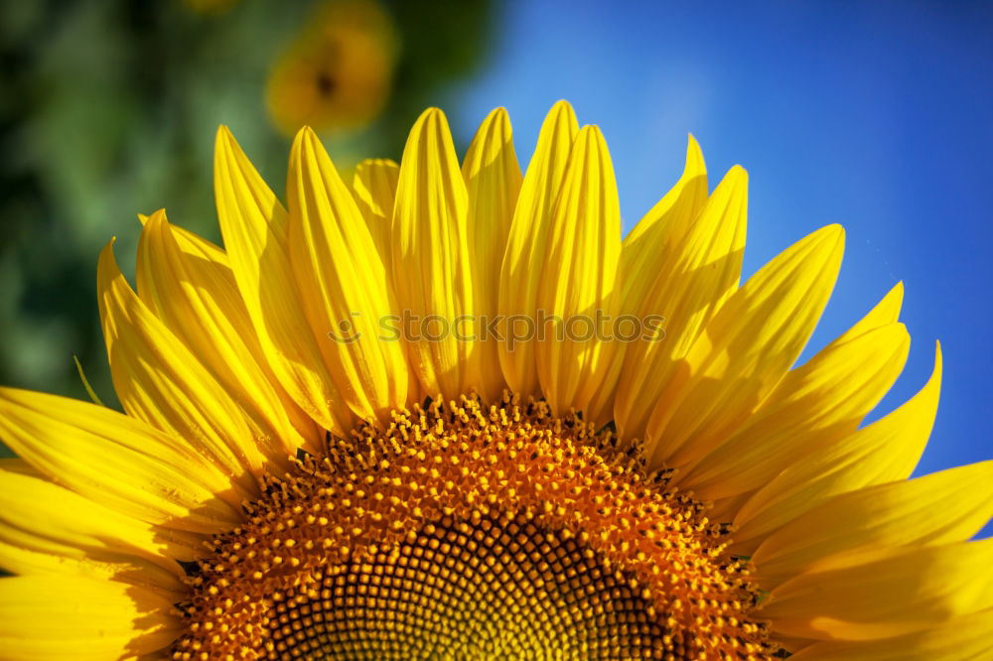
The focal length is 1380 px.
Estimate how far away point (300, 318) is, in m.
0.303
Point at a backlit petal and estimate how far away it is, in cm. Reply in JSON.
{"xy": [531, 248], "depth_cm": 30.0}
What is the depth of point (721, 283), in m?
0.295
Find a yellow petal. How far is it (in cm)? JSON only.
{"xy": [273, 284], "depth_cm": 30.0}
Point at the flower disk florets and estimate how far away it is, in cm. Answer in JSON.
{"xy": [472, 551], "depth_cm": 29.6}
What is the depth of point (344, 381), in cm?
30.3
